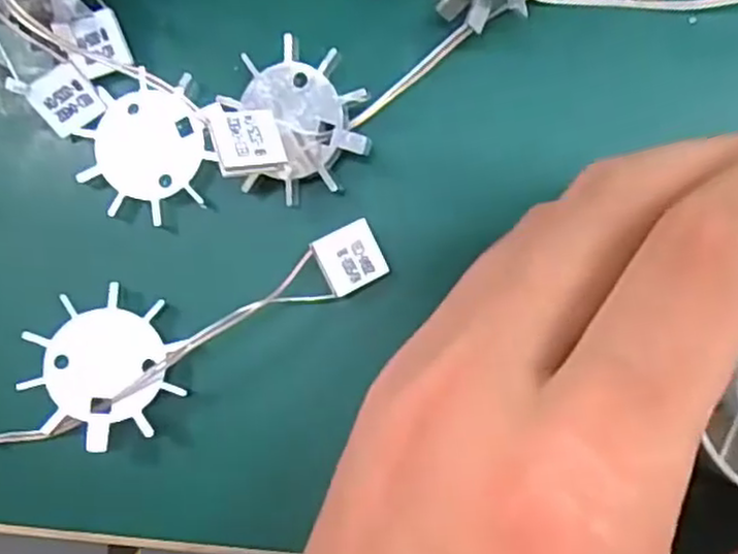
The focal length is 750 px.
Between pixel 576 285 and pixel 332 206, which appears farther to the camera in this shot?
pixel 332 206

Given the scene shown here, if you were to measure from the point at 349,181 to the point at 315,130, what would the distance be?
0.017 metres

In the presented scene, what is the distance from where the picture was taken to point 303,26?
203 millimetres

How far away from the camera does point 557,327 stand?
0.409 ft

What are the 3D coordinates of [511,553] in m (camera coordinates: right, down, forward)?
(0.021, 0.041, 0.112)

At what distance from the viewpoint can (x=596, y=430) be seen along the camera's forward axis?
0.365 feet

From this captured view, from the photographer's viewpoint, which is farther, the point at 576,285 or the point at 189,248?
the point at 189,248

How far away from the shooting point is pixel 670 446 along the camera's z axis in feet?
0.365

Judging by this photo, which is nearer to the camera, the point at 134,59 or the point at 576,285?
the point at 576,285

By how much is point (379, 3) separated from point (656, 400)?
13.5cm

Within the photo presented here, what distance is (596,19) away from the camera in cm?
19.7

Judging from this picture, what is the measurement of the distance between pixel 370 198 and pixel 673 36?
0.089m

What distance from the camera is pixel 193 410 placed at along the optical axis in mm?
196

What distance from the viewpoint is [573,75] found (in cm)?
20.2

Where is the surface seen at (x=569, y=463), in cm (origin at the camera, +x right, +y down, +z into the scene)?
(3.0, 2.8, 11.1)

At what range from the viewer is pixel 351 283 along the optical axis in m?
0.189

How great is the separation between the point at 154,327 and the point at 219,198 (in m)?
0.038

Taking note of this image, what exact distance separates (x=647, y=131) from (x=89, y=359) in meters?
0.158

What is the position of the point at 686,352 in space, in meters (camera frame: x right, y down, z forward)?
(0.047, 0.011, 0.111)

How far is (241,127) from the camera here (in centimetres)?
17.9
